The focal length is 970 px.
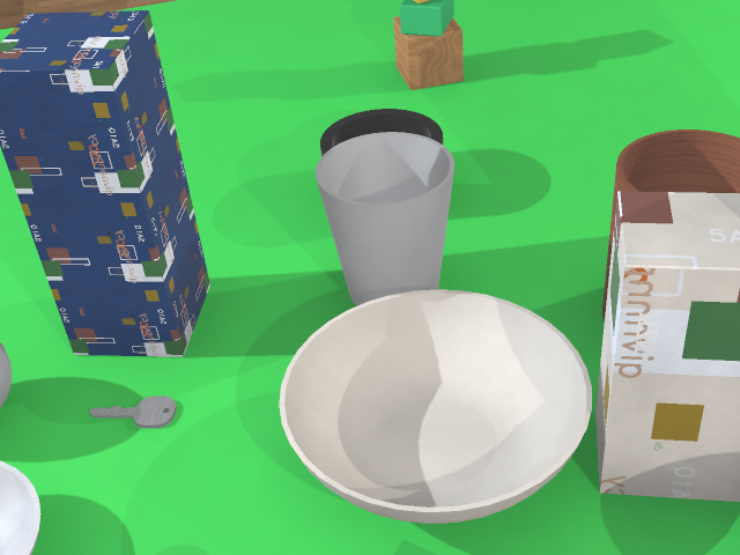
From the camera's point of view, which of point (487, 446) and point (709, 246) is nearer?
point (709, 246)

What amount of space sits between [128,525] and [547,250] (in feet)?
1.133

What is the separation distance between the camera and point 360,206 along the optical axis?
584mm

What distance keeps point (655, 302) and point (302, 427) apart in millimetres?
207

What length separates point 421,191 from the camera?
659mm

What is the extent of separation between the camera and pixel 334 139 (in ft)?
2.481

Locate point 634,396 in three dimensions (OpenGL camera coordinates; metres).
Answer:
(0.130, -0.058, -0.474)

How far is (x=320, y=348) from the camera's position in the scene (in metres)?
0.573

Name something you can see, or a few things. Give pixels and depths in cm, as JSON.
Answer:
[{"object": "bowl", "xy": [436, 405], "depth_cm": 57.8}, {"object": "key", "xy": [143, 412], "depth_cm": 59.3}, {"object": "block", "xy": [429, 57], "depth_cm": 89.0}]

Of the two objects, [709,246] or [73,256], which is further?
[73,256]

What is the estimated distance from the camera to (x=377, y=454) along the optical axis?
55.0 cm

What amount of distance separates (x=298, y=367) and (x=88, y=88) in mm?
191

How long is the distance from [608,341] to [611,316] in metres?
0.016

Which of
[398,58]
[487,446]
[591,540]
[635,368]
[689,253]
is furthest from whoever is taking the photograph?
[398,58]

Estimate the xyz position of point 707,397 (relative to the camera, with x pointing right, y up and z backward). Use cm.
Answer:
(16.3, -5.8, -46.8)

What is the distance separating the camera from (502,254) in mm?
696

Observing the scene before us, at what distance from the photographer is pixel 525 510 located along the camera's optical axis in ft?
1.697

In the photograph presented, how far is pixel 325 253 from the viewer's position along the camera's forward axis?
713 millimetres
